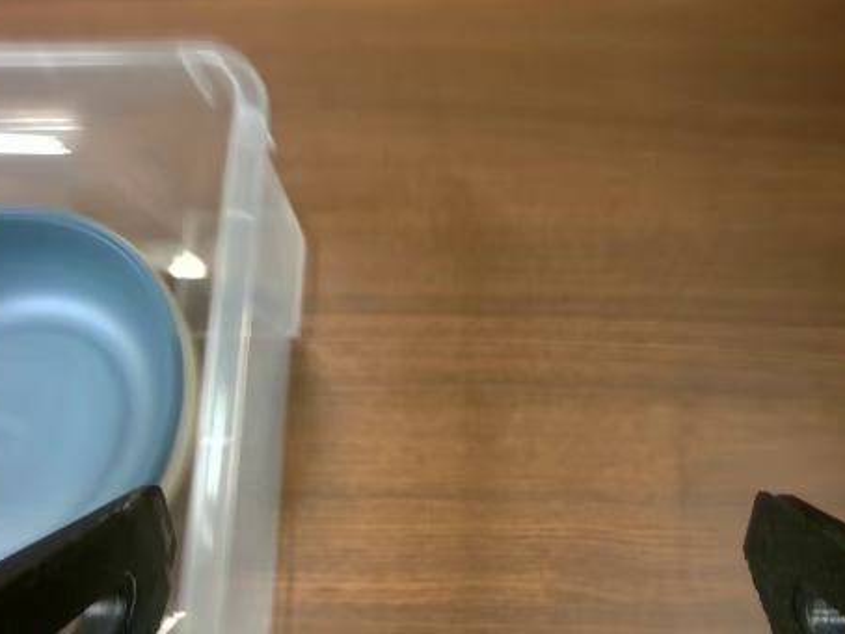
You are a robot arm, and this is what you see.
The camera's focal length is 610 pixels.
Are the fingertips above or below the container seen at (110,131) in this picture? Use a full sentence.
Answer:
The fingertips appear below the container seen at (110,131) in the picture.
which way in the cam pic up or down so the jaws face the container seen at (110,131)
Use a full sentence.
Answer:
From the wrist cam's viewpoint, getting the tool on the container means going up.
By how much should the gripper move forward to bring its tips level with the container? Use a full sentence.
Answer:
The approach-axis offset between the TCP and the container is 0.209m.
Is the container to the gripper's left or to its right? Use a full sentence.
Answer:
Measured against the claw, the container lies left.
